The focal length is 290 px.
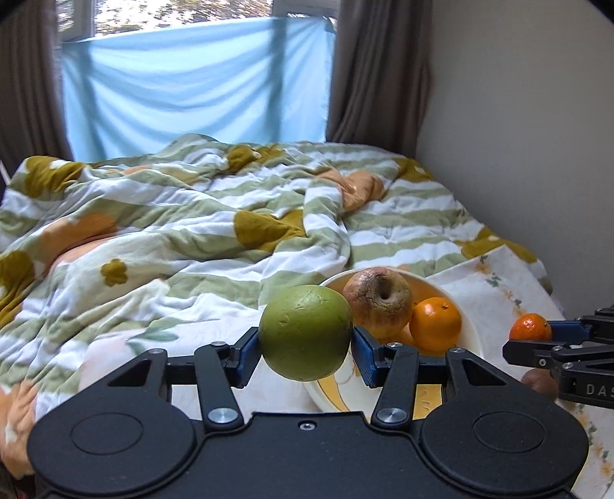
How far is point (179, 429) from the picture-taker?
0.052 meters

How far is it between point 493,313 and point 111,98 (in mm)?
1548

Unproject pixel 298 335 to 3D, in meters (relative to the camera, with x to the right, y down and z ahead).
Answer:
(-0.004, 0.029, 0.121)

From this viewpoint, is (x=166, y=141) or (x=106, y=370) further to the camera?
(x=166, y=141)

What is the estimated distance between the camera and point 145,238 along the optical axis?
1.885 feet

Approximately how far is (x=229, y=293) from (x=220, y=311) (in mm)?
59

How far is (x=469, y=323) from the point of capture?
0.892ft

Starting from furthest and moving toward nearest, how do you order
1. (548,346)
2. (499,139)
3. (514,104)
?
(499,139) → (514,104) → (548,346)

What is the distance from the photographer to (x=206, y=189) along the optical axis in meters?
0.843

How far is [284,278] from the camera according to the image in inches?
20.68

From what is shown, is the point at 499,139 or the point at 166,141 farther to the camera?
the point at 166,141

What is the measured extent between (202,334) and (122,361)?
0.311ft

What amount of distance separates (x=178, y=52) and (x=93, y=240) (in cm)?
92.8

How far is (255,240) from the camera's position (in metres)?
0.638

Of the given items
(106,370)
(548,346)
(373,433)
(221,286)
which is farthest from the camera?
(221,286)

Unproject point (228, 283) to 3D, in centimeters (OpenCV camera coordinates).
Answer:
(-15.9, 3.1, 56.6)

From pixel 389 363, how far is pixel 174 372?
80 mm

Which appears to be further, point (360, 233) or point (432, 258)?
point (360, 233)

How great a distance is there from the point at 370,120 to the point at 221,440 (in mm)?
1442

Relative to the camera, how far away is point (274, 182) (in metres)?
0.867

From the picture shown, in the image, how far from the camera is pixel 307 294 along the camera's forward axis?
0.426ft

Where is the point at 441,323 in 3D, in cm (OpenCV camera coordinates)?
(13.0, 5.3, 25.3)

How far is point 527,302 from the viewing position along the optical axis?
0.345 metres
